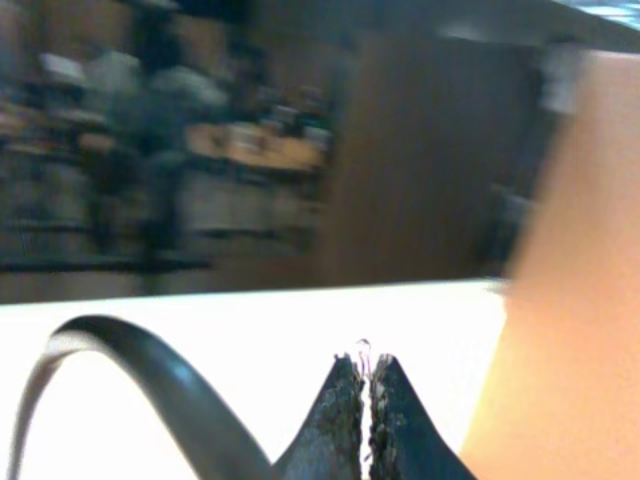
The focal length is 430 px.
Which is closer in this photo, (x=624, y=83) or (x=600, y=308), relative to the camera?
(x=624, y=83)

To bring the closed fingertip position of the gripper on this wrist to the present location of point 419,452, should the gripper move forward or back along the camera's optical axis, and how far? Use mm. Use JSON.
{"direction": "back", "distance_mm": 36}

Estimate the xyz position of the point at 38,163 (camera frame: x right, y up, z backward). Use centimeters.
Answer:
(-134.3, 36.8, -218.3)

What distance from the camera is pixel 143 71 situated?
2237 mm

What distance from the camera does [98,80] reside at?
2.198 m

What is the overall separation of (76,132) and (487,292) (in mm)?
2184

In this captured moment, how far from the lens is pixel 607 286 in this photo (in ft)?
1.695

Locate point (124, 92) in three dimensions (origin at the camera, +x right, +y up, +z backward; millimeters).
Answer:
(-964, 733, -2230)

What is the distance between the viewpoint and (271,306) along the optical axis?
23.18 inches

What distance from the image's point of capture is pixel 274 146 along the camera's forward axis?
2453 mm

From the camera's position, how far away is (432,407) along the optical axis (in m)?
0.746

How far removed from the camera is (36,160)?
218.1 cm

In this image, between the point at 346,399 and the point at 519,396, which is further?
the point at 519,396

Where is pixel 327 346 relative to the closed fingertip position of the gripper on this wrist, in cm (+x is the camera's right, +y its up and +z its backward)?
(0.3, -11.7, -52.6)

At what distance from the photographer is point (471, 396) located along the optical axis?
2.512 feet

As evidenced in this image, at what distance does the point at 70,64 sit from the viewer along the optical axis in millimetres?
2158

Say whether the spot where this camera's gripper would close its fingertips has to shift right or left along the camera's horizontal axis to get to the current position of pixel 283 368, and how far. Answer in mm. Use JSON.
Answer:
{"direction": "left", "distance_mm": 58}

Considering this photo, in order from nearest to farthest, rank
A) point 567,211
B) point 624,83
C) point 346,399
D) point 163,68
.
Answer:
1. point 346,399
2. point 624,83
3. point 567,211
4. point 163,68

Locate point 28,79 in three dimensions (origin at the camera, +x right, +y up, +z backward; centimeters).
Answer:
(-135.2, 75.1, -212.8)

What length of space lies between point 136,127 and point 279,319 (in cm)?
201.5

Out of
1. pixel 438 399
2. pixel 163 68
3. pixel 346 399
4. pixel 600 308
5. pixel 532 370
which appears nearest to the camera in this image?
pixel 346 399

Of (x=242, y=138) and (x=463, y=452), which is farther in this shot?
(x=242, y=138)

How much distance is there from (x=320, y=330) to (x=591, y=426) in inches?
15.16

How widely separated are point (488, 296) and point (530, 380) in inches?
5.72

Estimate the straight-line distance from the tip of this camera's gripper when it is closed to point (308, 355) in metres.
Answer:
0.536

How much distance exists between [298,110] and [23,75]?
51.33 inches
